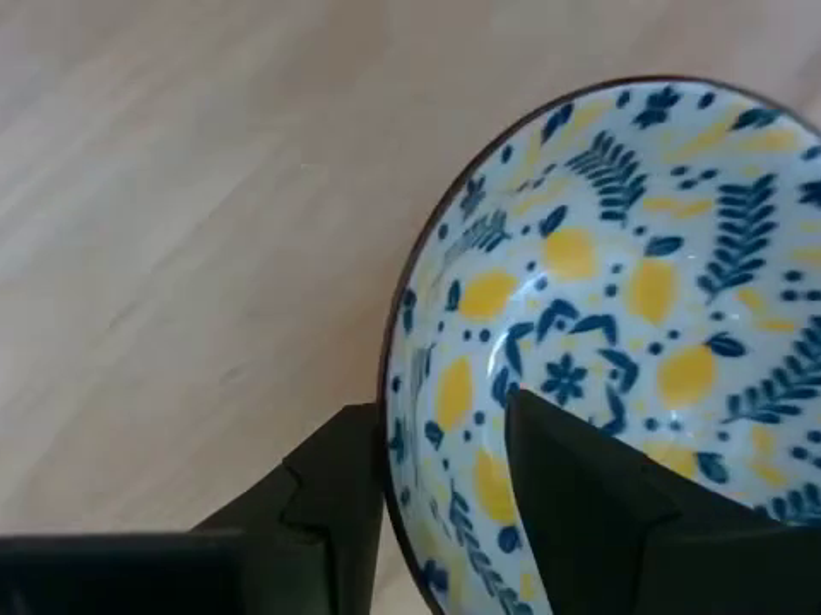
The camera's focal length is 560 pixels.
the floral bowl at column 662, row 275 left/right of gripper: right
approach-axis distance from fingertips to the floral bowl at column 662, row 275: 4 cm
